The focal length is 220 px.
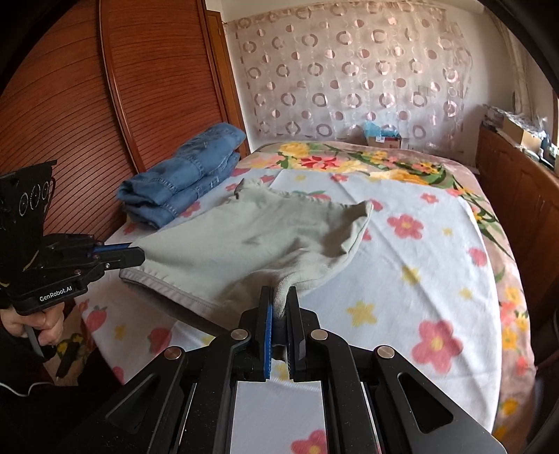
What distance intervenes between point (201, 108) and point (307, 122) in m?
1.19

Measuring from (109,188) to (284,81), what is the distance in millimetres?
1804

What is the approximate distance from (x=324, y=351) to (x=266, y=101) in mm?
2310

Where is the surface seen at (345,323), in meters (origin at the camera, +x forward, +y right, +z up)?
(0.201, 0.067, -0.084)

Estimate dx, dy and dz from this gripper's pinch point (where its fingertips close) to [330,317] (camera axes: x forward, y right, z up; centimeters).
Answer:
(7.9, 5.2, -4.2)

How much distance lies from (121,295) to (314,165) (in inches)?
41.66

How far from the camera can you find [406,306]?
0.661 ft

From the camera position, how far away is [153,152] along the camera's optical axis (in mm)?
825

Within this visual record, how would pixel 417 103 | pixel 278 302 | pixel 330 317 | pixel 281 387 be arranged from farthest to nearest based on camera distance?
pixel 417 103 → pixel 330 317 → pixel 281 387 → pixel 278 302

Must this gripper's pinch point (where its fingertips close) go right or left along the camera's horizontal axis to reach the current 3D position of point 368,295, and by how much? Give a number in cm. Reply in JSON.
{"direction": "right", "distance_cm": 9.9}

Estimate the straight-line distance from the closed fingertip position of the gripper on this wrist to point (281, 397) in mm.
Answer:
110

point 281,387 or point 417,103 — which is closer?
point 281,387

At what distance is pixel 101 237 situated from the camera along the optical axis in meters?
0.66

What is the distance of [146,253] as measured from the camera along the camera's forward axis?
0.614 ft

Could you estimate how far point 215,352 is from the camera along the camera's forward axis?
0.07 m

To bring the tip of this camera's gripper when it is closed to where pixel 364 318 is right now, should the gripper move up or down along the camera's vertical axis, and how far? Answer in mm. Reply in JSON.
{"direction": "down", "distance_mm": 44}

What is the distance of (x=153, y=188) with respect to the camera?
350 millimetres

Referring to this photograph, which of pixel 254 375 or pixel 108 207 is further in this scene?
pixel 108 207

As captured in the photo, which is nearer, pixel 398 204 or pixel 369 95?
pixel 398 204

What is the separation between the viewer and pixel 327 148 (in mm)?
1280

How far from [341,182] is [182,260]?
348 millimetres

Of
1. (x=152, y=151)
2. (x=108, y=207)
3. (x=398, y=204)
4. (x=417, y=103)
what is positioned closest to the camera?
(x=398, y=204)

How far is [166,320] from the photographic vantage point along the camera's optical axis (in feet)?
0.78

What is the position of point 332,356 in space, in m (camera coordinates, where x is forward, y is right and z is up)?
(0.065, 0.018, -0.039)

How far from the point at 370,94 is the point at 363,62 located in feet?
1.03

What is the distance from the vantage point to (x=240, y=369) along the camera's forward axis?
0.07 meters

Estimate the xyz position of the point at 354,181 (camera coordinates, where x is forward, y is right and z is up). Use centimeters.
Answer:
(41.7, 15.7, 12.2)
